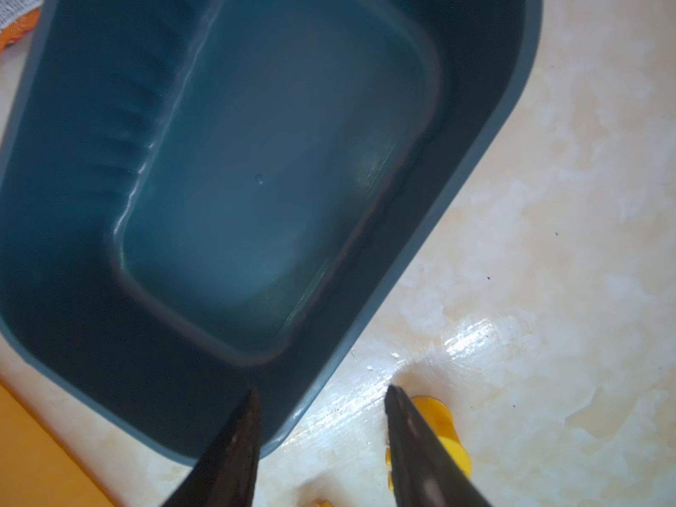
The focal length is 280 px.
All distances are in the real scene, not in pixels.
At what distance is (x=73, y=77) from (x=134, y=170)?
56mm

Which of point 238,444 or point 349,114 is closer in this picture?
point 238,444

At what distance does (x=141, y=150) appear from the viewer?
0.16 metres

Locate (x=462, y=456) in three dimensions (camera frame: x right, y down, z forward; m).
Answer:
(0.068, 0.104, 0.164)

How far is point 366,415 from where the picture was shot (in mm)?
199

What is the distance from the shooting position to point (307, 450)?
0.21 m

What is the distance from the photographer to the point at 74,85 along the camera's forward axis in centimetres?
11.5

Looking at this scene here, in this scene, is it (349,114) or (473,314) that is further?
(473,314)

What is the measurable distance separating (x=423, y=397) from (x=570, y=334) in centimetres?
9.5

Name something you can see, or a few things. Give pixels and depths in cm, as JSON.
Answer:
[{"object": "blue-grey tub", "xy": [58, 282], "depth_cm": 15.1}, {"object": "table", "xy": [571, 220], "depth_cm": 16.8}]

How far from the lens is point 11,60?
16.4 cm

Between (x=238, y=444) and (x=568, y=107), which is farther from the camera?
(x=568, y=107)

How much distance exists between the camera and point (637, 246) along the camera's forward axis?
169mm

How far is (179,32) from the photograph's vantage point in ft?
0.47

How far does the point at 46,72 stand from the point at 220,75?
76 mm

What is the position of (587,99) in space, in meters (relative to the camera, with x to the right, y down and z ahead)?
(0.132, -0.077, 0.155)

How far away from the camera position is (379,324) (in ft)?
0.61

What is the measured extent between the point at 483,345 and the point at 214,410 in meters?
0.17
